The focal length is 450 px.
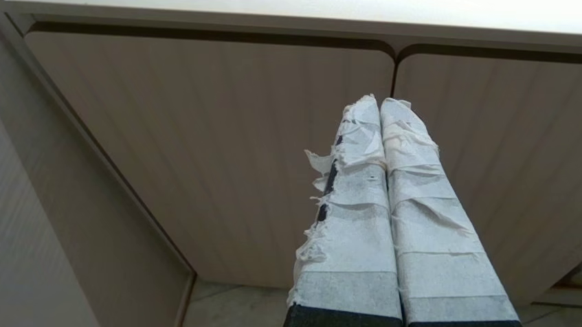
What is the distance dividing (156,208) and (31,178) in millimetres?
262

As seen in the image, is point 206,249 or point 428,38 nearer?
point 428,38

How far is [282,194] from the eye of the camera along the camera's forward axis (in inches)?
30.13

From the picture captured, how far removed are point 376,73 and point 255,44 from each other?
0.439 ft

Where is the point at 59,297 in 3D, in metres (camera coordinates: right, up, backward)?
(-0.353, -0.205, -0.739)

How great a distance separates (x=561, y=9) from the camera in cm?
41.9

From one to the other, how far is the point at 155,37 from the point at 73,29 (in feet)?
0.307

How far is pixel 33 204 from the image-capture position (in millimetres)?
658

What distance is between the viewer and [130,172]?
0.770 meters

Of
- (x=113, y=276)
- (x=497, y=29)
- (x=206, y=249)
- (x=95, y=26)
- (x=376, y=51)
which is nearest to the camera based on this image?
(x=497, y=29)

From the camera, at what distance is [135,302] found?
97.8 cm

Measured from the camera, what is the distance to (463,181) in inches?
25.36

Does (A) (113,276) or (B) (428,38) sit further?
(A) (113,276)

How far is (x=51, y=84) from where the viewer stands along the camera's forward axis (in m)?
0.615

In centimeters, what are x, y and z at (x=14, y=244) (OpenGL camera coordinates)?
(-36.2, -10.5, -63.5)

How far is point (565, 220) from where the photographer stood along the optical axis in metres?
0.702

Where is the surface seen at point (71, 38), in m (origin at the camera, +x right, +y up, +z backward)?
(-0.239, 0.139, -0.513)

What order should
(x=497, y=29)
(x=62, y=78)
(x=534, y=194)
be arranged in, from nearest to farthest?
(x=497, y=29) < (x=62, y=78) < (x=534, y=194)

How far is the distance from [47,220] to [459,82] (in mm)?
601

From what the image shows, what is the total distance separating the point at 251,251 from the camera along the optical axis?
101.8cm

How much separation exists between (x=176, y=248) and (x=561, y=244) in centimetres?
82.9

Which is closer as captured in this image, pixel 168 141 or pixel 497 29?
pixel 497 29

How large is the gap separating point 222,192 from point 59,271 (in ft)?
0.881
